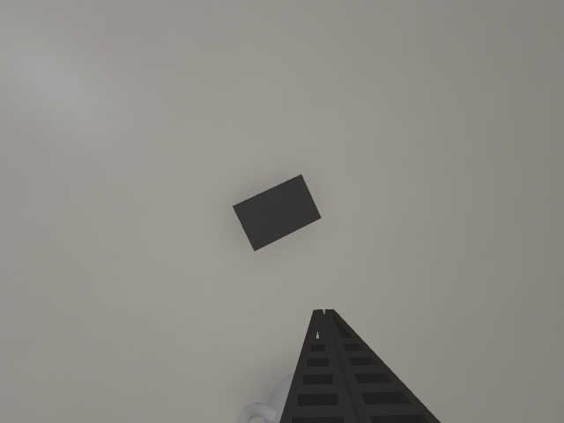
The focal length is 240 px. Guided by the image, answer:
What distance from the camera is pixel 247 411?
193mm

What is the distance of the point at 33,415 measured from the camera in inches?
7.86

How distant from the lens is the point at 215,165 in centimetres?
22.3

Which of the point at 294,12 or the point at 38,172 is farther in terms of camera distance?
the point at 294,12

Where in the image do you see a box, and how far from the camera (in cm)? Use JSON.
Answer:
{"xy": [277, 212], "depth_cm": 20.7}

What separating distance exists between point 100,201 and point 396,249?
11.41 inches

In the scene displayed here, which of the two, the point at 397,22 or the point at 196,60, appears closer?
the point at 196,60

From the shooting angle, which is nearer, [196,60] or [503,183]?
[196,60]

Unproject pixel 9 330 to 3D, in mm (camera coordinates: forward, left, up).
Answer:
(196, 225, -98)

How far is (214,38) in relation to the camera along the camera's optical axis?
0.727 ft

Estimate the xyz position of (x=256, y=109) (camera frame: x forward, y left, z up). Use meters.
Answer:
(0.229, 0.025, 0.098)

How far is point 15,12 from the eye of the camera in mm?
194

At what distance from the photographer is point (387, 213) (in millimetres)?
254

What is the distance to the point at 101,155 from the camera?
0.677 ft

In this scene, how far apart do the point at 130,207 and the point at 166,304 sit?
9.3cm

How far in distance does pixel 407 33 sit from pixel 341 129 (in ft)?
0.434

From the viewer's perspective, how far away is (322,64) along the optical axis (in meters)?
0.240

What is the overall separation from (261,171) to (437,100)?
213mm
